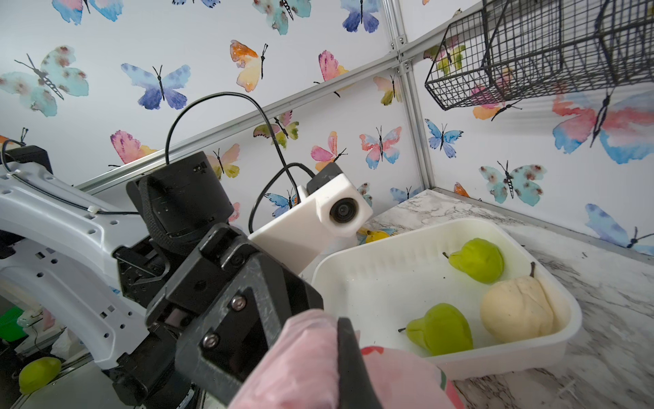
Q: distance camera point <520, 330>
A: 10.6 inches
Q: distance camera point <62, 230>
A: 8.2 inches
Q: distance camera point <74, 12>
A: 19.0 inches
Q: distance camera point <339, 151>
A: 27.9 inches
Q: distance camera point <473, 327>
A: 13.3 inches
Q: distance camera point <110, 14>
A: 19.7 inches
